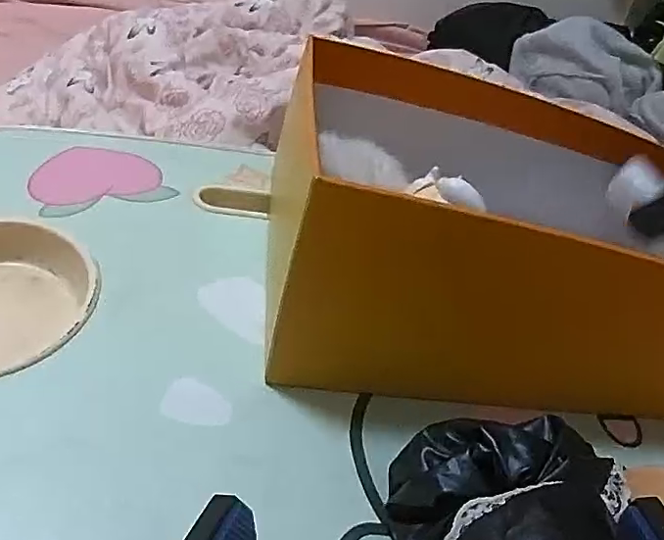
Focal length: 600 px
<question>Estimate depth: pixel 214,349. Give it in millimetres. No need to be exact. Use a full sentence.</question>
<answer>From the viewpoint of this photo, pixel 214,349 is 181 mm away.</answer>
<question>Which of these is closer to the viewer: pixel 342,457 or pixel 153,483? Use a full sentence.</question>
<answer>For pixel 342,457 versus pixel 153,483, closer to the camera is pixel 153,483.</answer>
<question>Work out how far pixel 246,210 is from the camera's viewpoint. Give it in millimetres. No need to be exact. Use a full sentence.</question>
<answer>The z-distance from the camera to pixel 246,210 is 249 mm.</answer>
<question>depth of pixel 50,271
Give it in millimetres. No need to be exact. Use a full sentence.</question>
<answer>From the lens, pixel 50,271 is about 199 mm away.</answer>
